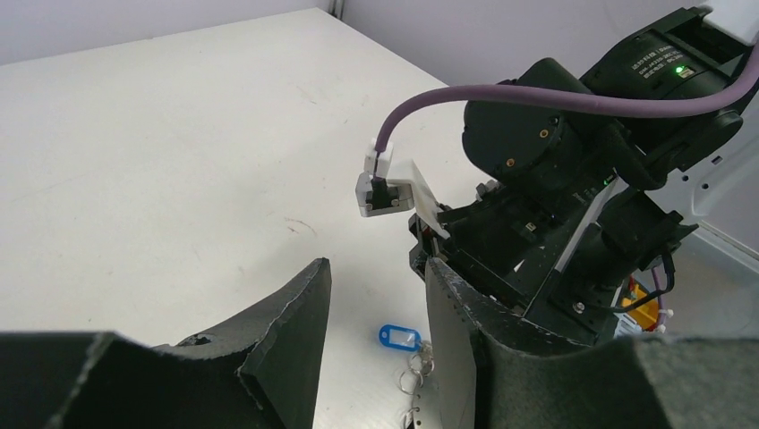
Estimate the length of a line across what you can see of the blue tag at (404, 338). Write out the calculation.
True span ≈ 4.5 cm
Endpoints: (379, 333), (421, 342)
Span in the image = √((421 − 379)² + (342 − 333)²) = 43 px
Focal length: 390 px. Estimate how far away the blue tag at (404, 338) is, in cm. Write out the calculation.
Depth = focal length × true span / span in the image = 390 × 4.5 / 43 = 40.8 cm
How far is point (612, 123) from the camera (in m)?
0.225
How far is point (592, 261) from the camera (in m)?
0.500
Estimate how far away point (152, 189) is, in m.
0.451
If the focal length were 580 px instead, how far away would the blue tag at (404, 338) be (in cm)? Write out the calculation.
Depth = focal length × true span / span in the image = 580 × 4.5 / 43 = 60.7 cm
